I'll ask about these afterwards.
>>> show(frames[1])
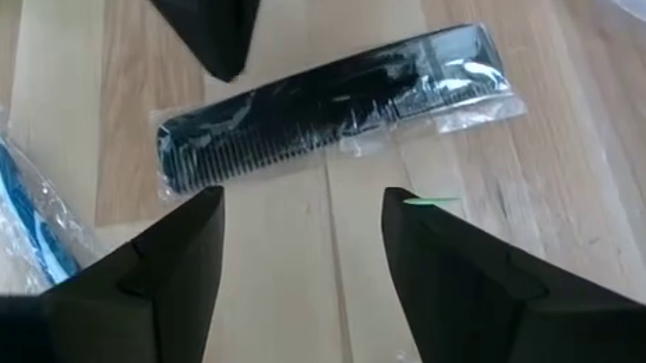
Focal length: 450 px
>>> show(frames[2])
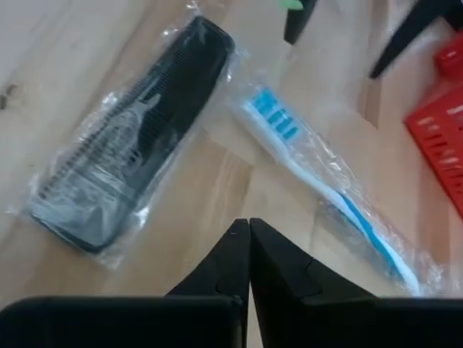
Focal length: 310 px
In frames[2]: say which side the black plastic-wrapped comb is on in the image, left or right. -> left
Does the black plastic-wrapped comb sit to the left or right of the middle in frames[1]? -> right
